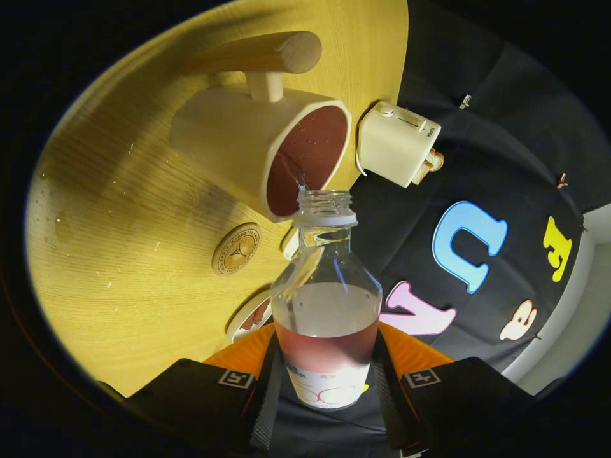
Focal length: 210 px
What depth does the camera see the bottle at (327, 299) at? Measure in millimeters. 86
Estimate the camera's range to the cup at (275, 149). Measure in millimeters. 69
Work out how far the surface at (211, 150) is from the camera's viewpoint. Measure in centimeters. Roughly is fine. 9
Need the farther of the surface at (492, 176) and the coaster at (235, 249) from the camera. surface at (492, 176)
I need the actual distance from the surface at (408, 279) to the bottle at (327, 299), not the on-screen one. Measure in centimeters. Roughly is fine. 60
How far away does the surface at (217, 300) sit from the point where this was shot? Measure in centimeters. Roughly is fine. 29
